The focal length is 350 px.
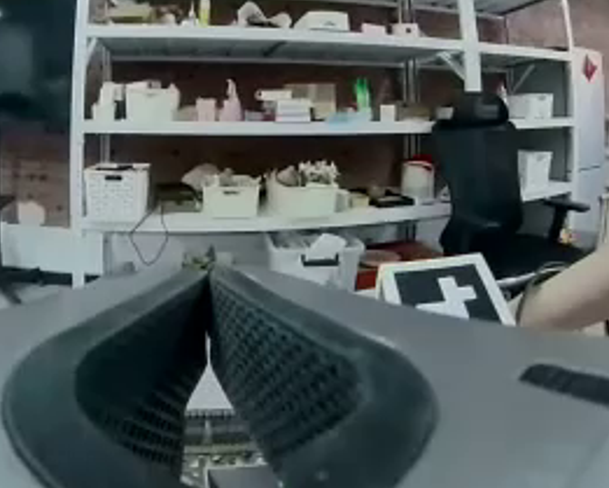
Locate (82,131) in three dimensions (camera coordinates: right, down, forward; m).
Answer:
(-0.888, -0.402, 1.190)

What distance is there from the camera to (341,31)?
143.8 centimetres

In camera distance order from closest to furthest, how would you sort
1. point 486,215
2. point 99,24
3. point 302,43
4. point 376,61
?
point 99,24, point 302,43, point 486,215, point 376,61

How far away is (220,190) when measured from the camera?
143.2 cm

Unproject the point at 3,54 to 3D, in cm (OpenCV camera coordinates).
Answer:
(-142.3, -79.5, 110.2)

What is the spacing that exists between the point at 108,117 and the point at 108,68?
624mm

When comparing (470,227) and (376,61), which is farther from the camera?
(376,61)

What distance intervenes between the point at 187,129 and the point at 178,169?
2.018 ft

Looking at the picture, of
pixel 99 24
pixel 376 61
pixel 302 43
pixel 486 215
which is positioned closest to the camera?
pixel 99 24

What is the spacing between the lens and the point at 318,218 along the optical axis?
1.62 m

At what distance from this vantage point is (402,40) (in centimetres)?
156.6

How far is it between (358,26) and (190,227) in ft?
5.57

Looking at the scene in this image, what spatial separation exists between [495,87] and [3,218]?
357.8 centimetres

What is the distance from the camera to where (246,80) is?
192.3 centimetres

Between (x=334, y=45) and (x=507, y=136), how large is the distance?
98.7 centimetres

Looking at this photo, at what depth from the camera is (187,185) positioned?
1707mm

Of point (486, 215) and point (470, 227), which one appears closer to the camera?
point (470, 227)

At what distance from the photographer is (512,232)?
1.80 m

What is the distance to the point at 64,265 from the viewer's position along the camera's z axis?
195.8 centimetres

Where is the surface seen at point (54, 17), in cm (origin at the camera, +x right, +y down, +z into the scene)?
(-116.0, -99.4, 112.6)

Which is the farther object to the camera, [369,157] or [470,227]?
[369,157]

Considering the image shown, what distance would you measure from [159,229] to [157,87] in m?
0.66

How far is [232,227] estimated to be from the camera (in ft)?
4.90
